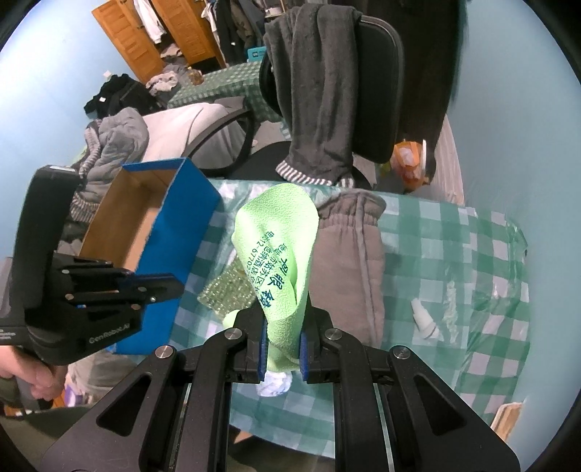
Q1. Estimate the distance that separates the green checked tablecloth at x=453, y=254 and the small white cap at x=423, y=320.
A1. Approx. 4.2 inches

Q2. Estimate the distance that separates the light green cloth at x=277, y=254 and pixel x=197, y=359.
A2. Approx. 2.2 inches

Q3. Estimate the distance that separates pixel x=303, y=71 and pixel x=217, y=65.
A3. Approx. 82.2 inches

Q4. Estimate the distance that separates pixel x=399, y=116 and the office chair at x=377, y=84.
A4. Approx. 3.4 inches

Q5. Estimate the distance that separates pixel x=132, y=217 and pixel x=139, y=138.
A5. Approx. 37.6 inches

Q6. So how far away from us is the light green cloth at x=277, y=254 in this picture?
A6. Approx. 3.8 inches

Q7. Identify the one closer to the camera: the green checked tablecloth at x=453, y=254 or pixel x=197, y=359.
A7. Pixel x=197, y=359

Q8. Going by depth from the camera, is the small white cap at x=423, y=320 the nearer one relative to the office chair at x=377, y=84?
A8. Yep

